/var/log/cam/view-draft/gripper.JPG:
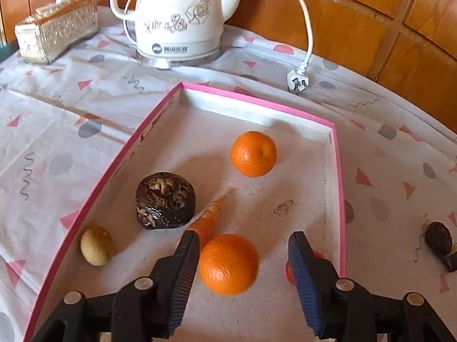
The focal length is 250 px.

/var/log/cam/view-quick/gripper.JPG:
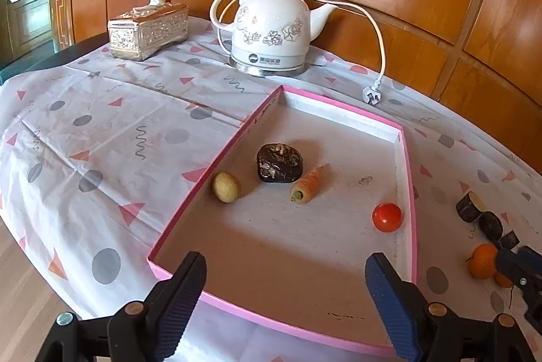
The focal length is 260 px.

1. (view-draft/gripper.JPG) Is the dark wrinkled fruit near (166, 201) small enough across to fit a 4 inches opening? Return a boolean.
true
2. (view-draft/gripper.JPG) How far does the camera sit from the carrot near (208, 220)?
6.9 inches from the camera.
